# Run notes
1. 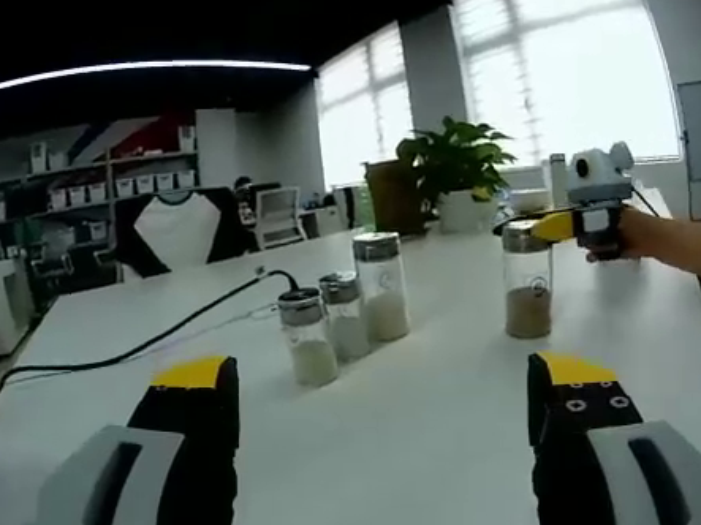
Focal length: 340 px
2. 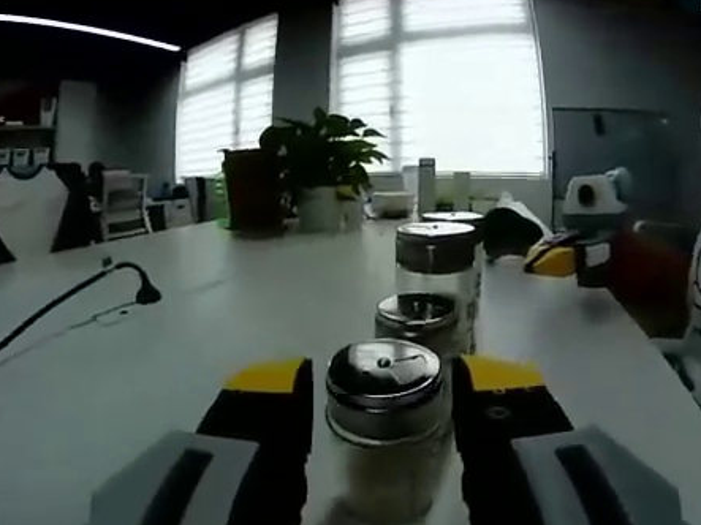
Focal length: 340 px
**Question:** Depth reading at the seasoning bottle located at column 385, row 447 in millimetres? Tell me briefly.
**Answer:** Roughly 112 millimeters from the viewpoint.

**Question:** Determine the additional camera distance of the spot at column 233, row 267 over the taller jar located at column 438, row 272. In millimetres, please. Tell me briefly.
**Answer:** Close to 394 millimeters.

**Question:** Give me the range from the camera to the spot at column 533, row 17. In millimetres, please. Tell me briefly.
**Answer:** The spot at column 533, row 17 sits about 1680 millimeters away.

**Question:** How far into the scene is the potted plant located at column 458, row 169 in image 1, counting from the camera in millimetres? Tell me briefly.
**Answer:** 962 millimeters or so.

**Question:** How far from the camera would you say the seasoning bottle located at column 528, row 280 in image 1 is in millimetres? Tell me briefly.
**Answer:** The camera is 298 millimeters from the seasoning bottle located at column 528, row 280 in image 1.

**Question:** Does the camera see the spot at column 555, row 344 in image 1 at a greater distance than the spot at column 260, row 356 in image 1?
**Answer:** no

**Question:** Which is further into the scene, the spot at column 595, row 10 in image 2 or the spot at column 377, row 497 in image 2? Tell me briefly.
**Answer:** The farther one is the spot at column 595, row 10 in image 2.

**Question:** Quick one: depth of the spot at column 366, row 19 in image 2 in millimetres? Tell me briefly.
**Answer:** That's 2330 millimeters.

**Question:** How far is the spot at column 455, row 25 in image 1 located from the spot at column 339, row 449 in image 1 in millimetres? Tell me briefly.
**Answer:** The distance is about 3189 millimeters.

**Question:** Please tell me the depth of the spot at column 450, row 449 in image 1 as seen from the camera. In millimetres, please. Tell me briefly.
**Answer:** 200 millimeters.

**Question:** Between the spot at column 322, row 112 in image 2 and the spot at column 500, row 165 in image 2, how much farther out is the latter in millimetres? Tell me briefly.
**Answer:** 1195 millimeters more distance.

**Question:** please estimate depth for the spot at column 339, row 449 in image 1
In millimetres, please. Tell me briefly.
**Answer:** 221 millimeters from the camera.

